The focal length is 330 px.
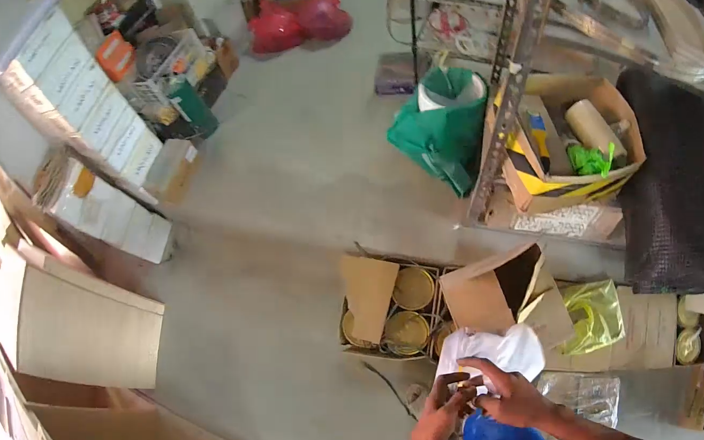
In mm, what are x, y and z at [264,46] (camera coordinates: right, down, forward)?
(-567, -1008, 1716)

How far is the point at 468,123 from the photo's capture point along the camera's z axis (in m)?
1.065

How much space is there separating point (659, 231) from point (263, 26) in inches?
85.39

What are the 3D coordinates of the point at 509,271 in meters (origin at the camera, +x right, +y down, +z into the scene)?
(0.476, 0.161, 0.913)

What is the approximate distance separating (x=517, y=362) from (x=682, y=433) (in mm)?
1257

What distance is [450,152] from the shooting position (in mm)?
1061

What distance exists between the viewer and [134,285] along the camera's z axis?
1.760 m

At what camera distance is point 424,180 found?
1310 mm

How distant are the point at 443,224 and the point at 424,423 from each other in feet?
3.064

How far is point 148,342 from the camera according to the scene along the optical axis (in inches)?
61.34

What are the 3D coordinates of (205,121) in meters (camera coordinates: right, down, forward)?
(-0.821, -0.517, 1.612)

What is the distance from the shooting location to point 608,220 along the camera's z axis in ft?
2.974

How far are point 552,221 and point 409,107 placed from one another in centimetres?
67.1

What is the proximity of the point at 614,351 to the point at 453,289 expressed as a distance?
0.721 meters

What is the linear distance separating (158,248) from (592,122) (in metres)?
2.129

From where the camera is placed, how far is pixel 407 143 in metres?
1.038

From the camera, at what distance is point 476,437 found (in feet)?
1.913

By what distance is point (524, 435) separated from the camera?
49.5 cm
